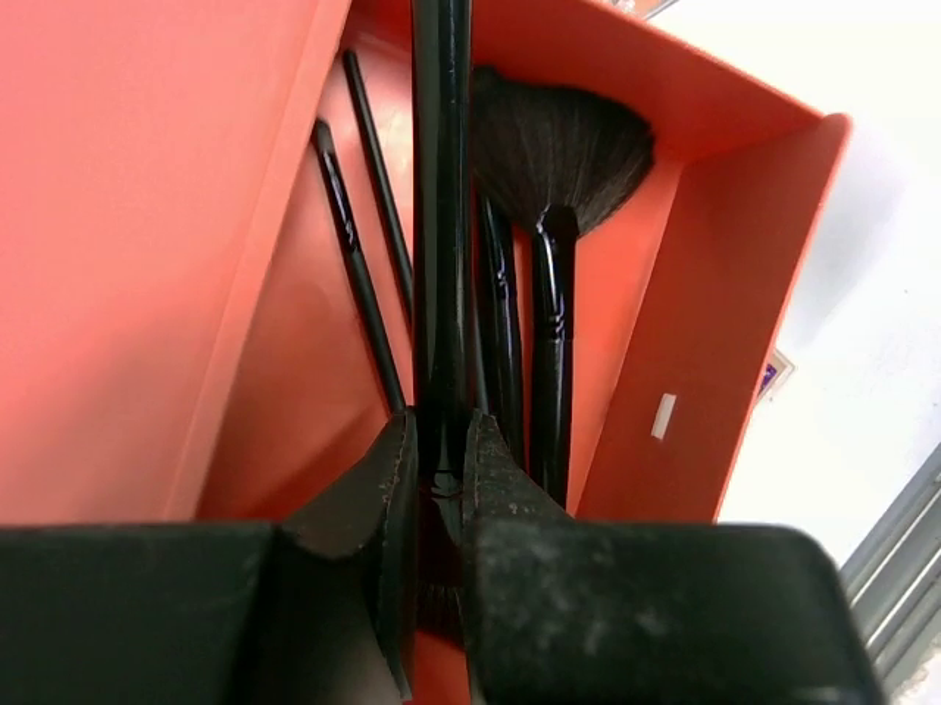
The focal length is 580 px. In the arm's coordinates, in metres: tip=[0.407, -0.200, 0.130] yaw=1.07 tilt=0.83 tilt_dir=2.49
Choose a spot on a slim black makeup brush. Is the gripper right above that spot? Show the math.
Slim black makeup brush: pixel (443, 344)
Going straight down, the gripper lands at: (449, 424)
Gap right in the image ≈ -0.004 m
Gap up in the image ≈ 0.022 m
Image right, in the arm's axes = (cos(yaw), sin(yaw)) = (cos(1.07), sin(1.07)) = (0.480, 0.877)
Image up, in the arm's axes = (-sin(yaw), cos(yaw)) = (-0.877, 0.480)
Move = gap right × image right + gap up × image up = -0.004 × (0.480, 0.877) + 0.022 × (-0.877, 0.480) = (-0.021, 0.007) m
New position = tip + move = (0.407, -0.200) + (-0.021, 0.007) = (0.386, -0.193) m
Distance to move = √((-0.021)² + 0.007²) = 0.022 m
Lined up (within 0.02 m)? 0.022 ≥ 0.02, so no
